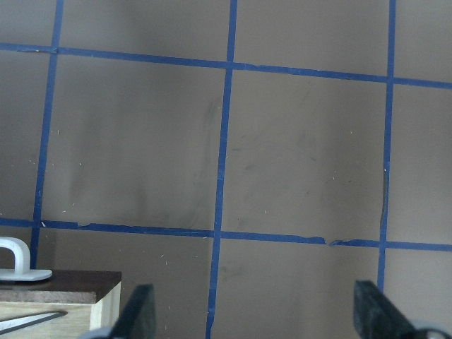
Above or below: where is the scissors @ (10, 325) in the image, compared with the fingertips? below
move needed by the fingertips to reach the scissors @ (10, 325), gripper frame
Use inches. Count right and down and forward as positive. -8.9, +4.3, +5.7
